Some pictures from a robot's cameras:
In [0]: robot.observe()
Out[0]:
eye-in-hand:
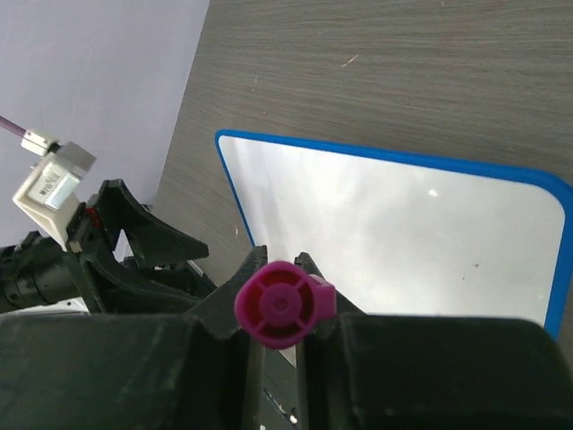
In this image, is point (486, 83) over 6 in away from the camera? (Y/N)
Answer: Y
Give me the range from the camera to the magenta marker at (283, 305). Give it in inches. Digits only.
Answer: 2.8
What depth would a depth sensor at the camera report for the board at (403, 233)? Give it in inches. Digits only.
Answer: 8.9
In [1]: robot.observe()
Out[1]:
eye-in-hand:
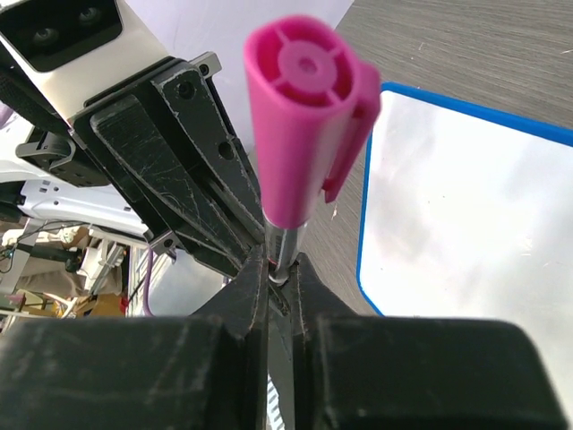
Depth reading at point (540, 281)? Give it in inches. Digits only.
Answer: 7.4
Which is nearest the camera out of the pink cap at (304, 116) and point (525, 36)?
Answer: pink cap at (304, 116)
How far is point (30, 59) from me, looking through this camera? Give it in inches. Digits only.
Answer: 5.3
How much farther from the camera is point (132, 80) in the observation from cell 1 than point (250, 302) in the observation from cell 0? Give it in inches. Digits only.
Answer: 3.2
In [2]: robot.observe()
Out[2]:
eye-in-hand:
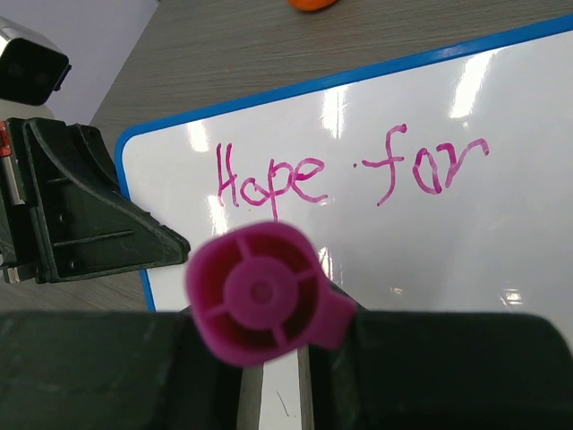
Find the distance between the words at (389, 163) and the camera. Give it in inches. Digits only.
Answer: 6.6
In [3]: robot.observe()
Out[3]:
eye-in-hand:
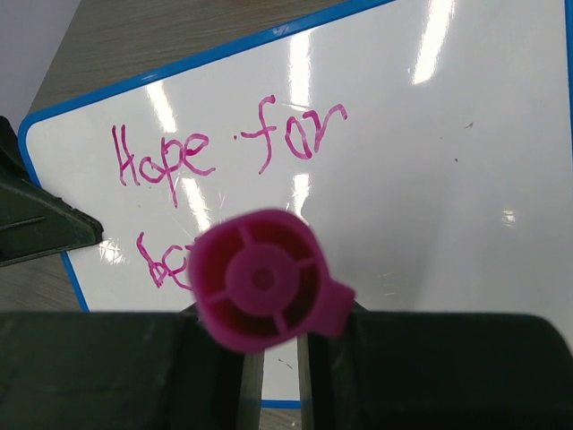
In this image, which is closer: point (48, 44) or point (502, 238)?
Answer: point (502, 238)
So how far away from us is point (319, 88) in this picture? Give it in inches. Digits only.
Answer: 6.5
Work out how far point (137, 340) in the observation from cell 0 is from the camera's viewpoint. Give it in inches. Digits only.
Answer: 1.3
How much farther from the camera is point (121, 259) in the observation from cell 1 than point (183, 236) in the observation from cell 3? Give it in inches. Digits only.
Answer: 41.4
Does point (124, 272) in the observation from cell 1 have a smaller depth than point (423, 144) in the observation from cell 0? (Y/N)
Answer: N
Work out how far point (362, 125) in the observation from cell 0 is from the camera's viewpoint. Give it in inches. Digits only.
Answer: 15.7
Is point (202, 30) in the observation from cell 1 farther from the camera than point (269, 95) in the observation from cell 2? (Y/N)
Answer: Y
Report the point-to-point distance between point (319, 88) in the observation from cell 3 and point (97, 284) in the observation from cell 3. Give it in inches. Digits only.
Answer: 7.6
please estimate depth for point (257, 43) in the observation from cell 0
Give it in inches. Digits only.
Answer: 22.2
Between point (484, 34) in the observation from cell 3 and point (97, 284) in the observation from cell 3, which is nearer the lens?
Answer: point (484, 34) in the observation from cell 3
